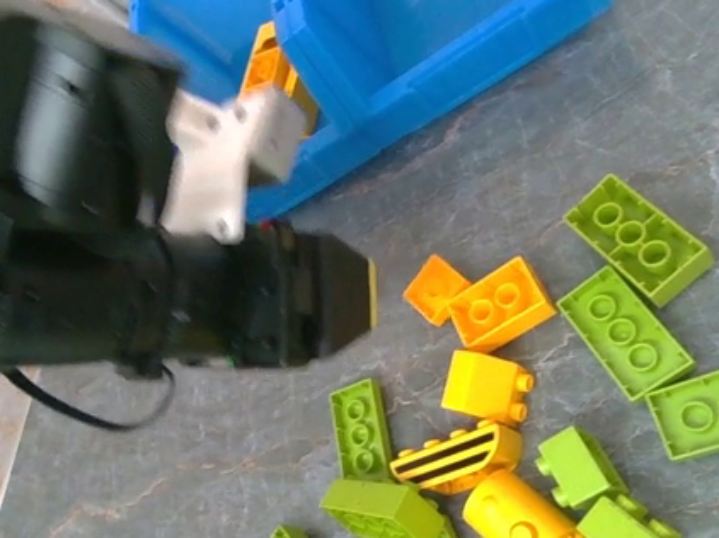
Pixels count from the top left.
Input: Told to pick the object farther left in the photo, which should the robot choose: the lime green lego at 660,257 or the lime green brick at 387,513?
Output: the lime green brick
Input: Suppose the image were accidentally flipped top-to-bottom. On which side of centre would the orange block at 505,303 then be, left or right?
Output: right
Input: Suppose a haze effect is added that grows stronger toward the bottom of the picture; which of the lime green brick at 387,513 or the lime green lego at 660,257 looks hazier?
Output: the lime green brick
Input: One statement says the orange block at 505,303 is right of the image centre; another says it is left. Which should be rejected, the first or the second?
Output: the second
